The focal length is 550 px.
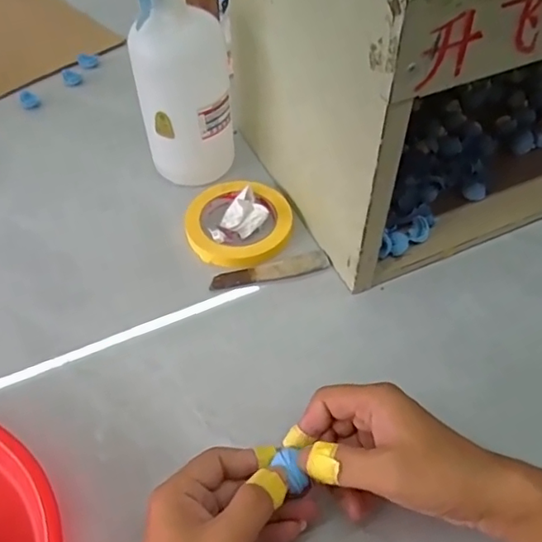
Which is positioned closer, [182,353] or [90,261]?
[182,353]

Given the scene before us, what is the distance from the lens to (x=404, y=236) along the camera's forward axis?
0.542m

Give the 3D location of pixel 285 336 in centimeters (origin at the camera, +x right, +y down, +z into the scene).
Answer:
(1.3, 5.9, 49.9)

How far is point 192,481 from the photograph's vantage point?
0.351m

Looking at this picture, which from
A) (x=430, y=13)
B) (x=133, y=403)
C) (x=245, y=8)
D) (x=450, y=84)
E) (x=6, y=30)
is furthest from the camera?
(x=6, y=30)

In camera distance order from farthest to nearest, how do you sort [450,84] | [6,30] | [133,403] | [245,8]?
[6,30]
[245,8]
[133,403]
[450,84]

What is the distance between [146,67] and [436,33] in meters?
0.292

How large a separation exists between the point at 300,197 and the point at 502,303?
0.222 meters

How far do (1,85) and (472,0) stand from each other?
2.076 feet

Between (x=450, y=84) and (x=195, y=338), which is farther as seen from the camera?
(x=195, y=338)

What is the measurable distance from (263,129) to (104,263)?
0.223 metres

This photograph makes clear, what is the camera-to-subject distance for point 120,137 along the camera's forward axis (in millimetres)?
671

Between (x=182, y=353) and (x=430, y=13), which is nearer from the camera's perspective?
(x=430, y=13)

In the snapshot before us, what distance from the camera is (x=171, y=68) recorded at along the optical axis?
0.523m

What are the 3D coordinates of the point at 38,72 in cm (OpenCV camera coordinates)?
(-31.5, -26.9, 74.7)

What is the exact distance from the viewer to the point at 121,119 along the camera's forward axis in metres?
0.693

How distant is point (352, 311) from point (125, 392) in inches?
8.48

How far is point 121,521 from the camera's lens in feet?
1.297

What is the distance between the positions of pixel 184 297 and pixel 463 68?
30.8 centimetres

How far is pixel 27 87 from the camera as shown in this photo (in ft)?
2.405

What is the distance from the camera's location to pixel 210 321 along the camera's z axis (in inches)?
19.86

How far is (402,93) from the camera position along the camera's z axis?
14.22 inches

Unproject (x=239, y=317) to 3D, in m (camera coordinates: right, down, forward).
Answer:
(-0.029, 0.043, 0.508)
